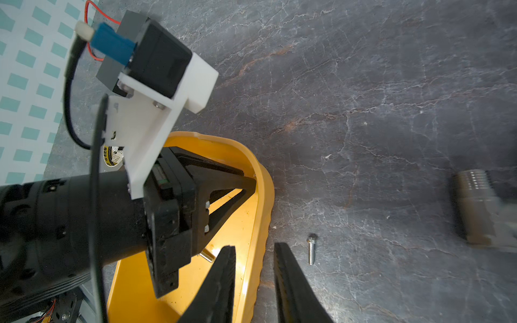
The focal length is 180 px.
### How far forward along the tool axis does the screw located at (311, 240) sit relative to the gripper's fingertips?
2.7 inches

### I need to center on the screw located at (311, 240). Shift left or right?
right

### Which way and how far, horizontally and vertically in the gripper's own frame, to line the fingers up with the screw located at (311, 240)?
right: 2.2 inches, down: 2.6 inches

